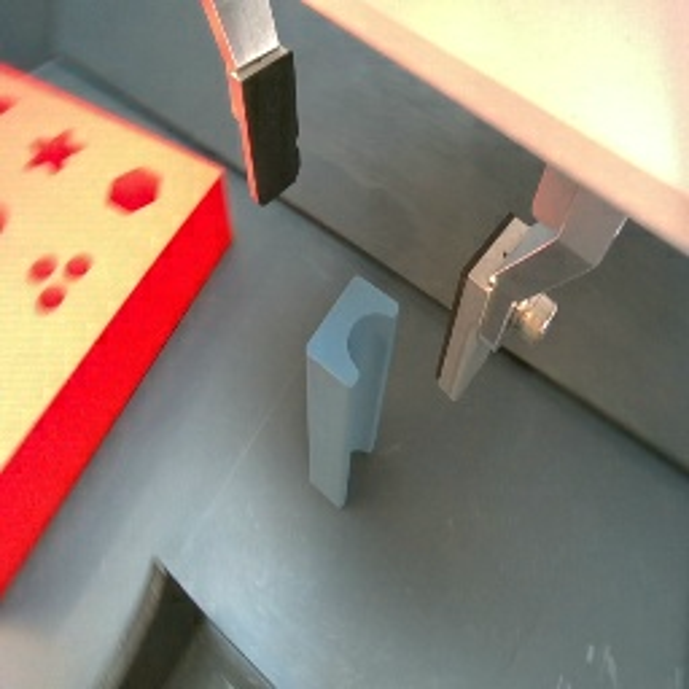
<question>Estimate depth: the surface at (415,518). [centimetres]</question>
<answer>About 23.9 centimetres.</answer>
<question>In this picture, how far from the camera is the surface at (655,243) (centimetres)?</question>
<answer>About 24.4 centimetres.</answer>
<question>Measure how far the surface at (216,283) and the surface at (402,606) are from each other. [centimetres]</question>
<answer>About 20.5 centimetres.</answer>
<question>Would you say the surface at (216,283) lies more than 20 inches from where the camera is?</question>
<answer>No.</answer>
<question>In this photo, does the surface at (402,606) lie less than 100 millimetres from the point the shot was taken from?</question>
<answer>No.</answer>
